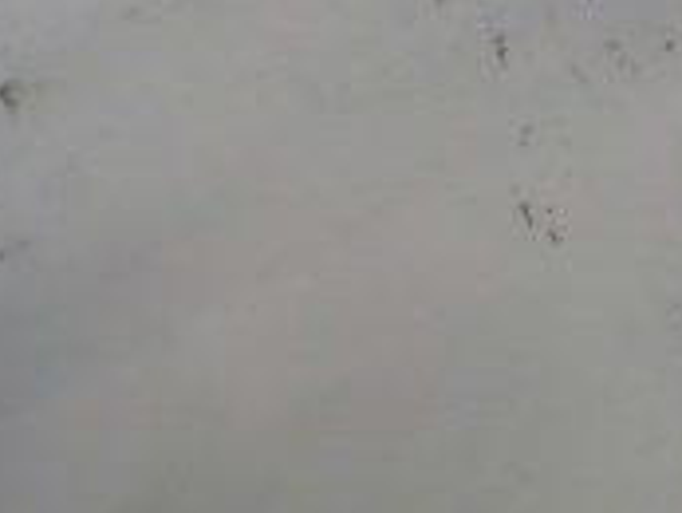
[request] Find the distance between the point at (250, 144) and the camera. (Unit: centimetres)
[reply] Its depth is about 23.4 cm.
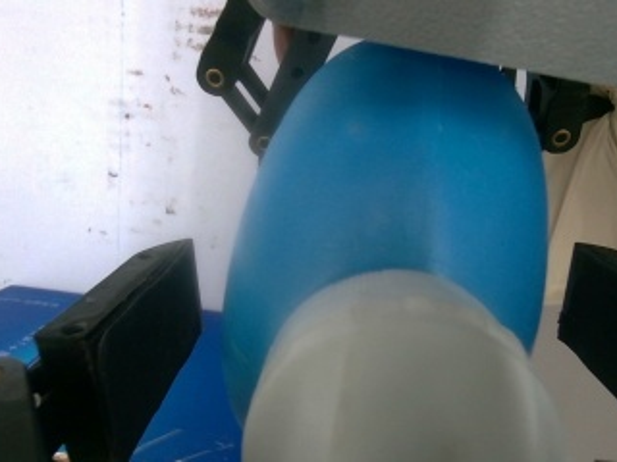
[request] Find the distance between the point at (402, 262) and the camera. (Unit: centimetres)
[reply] Its depth is about 7.3 cm.
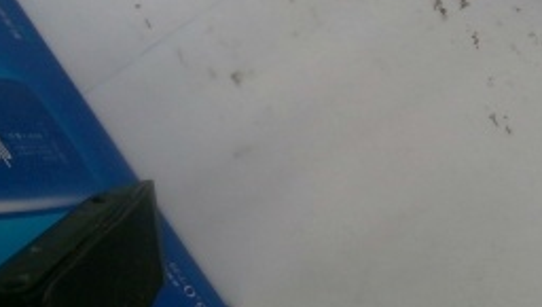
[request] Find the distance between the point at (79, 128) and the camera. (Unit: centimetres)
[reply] Its depth is about 24.6 cm.
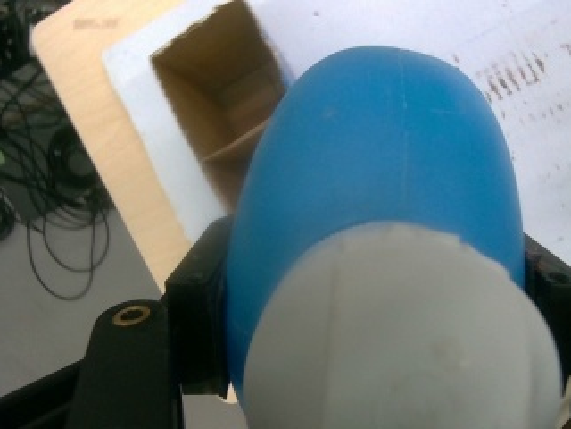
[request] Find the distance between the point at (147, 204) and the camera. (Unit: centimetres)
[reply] Its depth is about 55.6 cm.
